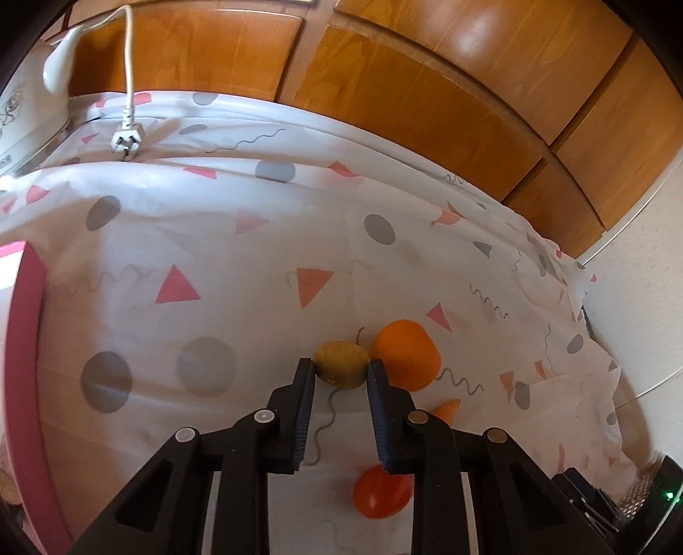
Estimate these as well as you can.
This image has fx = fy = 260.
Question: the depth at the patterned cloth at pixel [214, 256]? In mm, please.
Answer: About 142 mm.

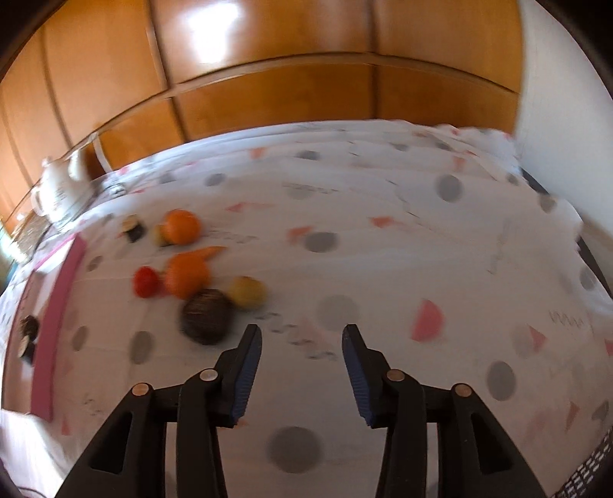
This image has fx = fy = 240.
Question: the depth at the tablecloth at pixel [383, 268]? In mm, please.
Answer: About 183 mm.

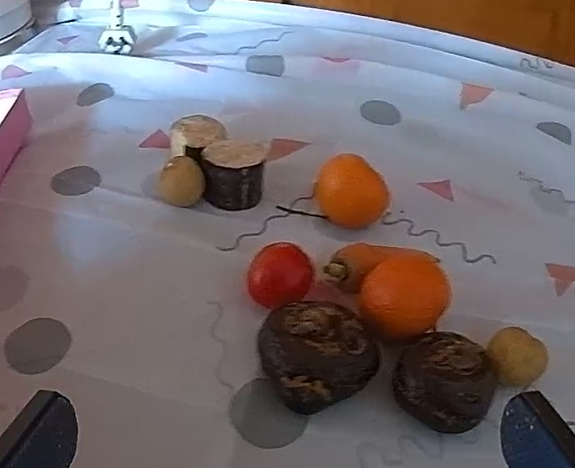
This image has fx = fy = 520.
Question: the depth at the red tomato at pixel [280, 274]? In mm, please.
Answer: About 219 mm.

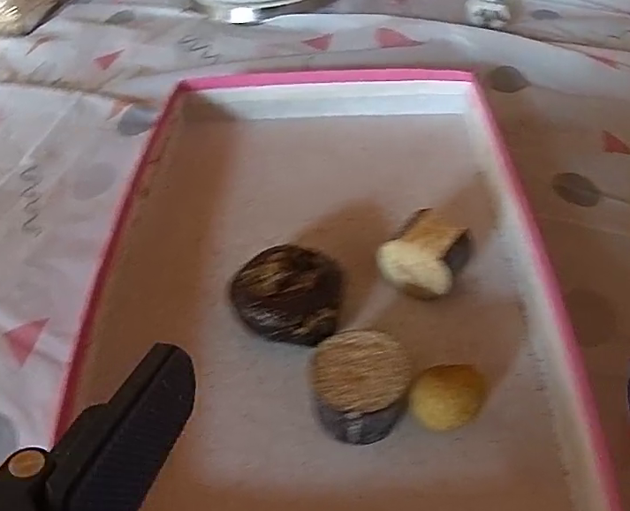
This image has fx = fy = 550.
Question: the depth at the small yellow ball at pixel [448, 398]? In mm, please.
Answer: About 182 mm.

